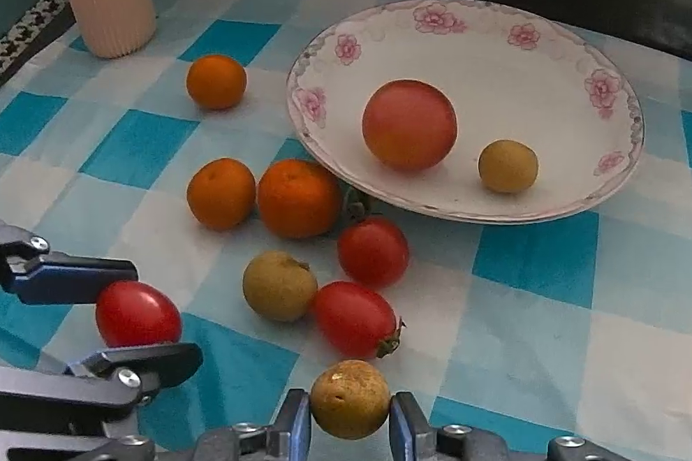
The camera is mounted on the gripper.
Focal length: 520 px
(1) After a 180-degree roll of the camera about its lens axis, is the red fruit seen at (372, 250) pictured to the left or right of the small red tomato seen at (135, 313)?
Solution: Left
(2) If this photo is mirrored horizontally, which side of the small red tomato seen at (135, 313) will the red fruit seen at (372, 250) be on, right or left?
Solution: Left
